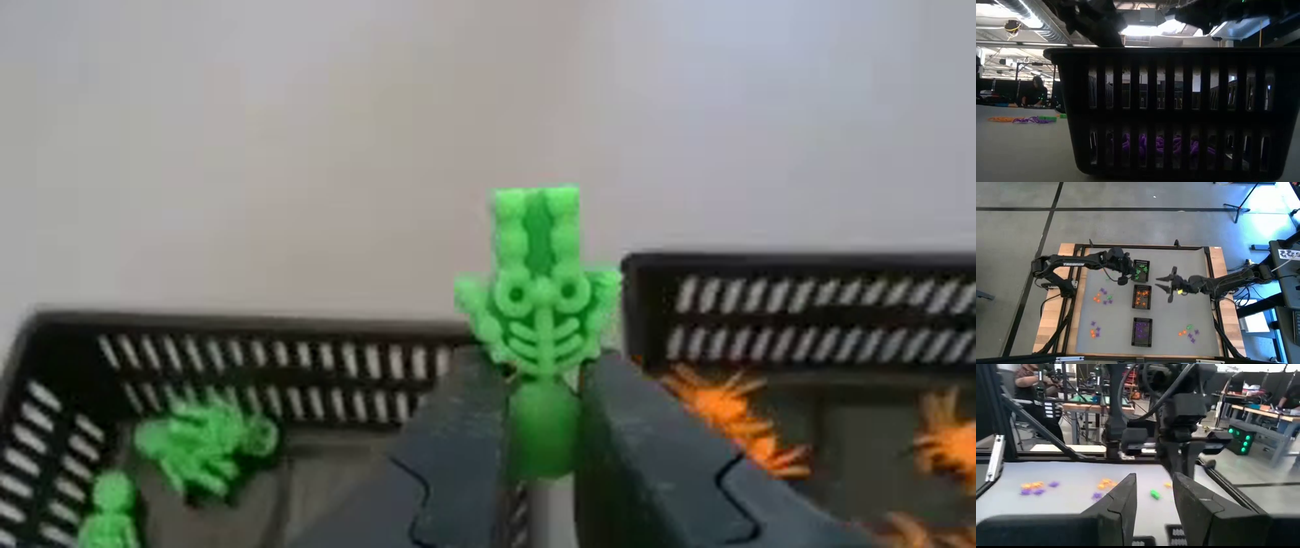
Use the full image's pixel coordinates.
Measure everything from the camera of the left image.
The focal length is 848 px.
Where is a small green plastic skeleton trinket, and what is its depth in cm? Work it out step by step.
Position in the image: (541, 314)
Edges: (464, 312), (600, 349)
Size in pixels = √((600 − 464)² + (349 − 312)²) = 141 px
Real size ≈ 1.7 cm
Distance from the camera = focal length × real size ÷ size in pixels = 848 × 1.7 ÷ 141 = 10.2 cm
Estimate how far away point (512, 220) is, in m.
0.101
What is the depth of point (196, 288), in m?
0.330
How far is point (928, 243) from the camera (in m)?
0.317
